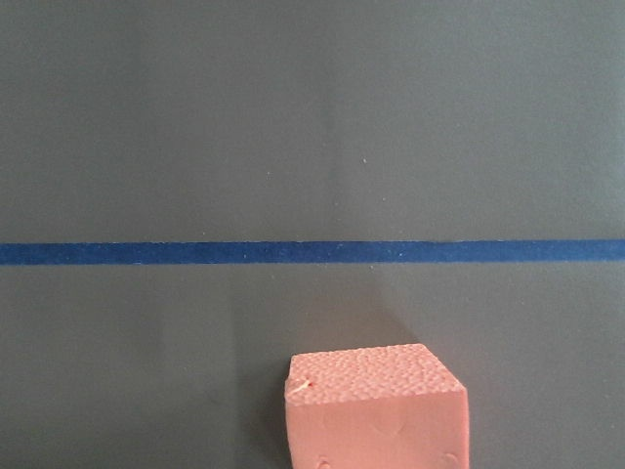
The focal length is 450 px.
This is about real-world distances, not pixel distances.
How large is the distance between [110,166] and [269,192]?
7.2cm

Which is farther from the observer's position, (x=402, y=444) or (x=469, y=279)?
(x=469, y=279)

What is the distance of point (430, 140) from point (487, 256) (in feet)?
0.192

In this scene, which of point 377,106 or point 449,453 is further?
point 377,106

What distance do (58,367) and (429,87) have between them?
8.25 inches

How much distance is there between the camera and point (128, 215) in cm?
20.4

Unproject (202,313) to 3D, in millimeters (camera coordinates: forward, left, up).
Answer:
(204, 49, -35)

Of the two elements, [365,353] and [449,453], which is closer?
[449,453]

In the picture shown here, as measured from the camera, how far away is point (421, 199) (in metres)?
0.204

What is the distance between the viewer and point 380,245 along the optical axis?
0.670 ft

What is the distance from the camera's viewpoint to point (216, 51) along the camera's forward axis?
0.665ft

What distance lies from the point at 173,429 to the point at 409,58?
0.198m

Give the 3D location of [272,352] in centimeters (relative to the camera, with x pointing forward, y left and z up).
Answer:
(20.5, 1.8, -5.2)

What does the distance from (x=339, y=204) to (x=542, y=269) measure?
9.6 centimetres

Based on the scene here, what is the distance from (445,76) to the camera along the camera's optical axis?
0.203 m

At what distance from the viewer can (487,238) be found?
0.205m

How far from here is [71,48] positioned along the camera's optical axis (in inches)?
7.97

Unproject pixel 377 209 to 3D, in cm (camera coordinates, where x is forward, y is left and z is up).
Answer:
(20.4, -2.9, 1.2)

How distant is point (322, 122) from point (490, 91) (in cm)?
7.7

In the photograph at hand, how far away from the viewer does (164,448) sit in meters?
0.205

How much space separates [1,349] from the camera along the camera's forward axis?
204mm
